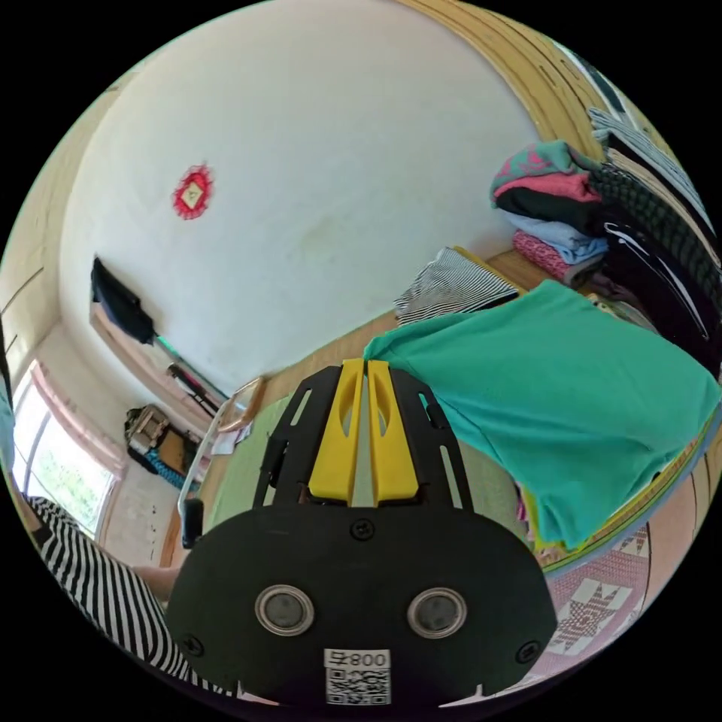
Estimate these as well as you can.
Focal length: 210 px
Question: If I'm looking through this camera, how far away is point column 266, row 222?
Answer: 32.2 inches.

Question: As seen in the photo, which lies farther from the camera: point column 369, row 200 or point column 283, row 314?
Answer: Point column 283, row 314.

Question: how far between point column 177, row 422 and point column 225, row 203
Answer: 109.0 inches.

